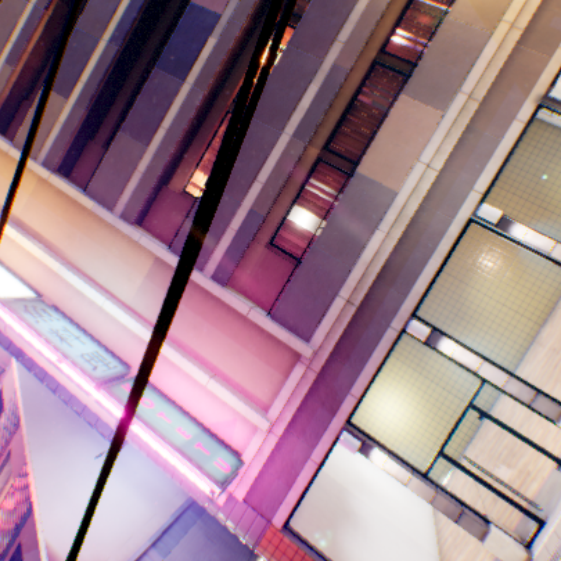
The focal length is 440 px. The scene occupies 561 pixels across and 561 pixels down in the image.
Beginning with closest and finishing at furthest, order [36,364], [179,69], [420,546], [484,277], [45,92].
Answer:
[45,92] → [179,69] → [420,546] → [36,364] → [484,277]

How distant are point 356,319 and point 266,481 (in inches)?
170

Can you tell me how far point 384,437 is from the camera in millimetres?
17451

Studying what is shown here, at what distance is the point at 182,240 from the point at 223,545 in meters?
11.4

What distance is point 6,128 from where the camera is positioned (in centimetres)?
1421

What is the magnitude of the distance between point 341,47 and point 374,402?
12700 millimetres

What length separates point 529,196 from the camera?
52.8 ft

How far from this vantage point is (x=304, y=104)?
10.4m

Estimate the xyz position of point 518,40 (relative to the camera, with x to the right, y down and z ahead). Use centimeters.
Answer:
(523, -529, 938)

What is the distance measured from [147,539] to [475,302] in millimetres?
13538

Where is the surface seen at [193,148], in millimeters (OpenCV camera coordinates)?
(-2586, -3909, 12646)

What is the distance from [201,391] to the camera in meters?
11.3

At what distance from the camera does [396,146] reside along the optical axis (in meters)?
9.86

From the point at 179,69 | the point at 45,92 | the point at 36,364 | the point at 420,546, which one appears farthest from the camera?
the point at 36,364

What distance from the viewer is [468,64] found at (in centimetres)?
945

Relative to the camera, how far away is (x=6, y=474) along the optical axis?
17.8 m

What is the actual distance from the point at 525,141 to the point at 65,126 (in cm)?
1570

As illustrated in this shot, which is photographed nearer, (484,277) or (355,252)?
(355,252)

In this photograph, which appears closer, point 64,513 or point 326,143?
point 326,143

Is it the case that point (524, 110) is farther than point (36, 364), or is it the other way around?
point (36, 364)

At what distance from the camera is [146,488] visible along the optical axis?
1666 cm

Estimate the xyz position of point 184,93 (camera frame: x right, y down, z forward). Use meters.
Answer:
(-2.55, -4.99, 11.23)

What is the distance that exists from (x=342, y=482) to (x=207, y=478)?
6549 millimetres
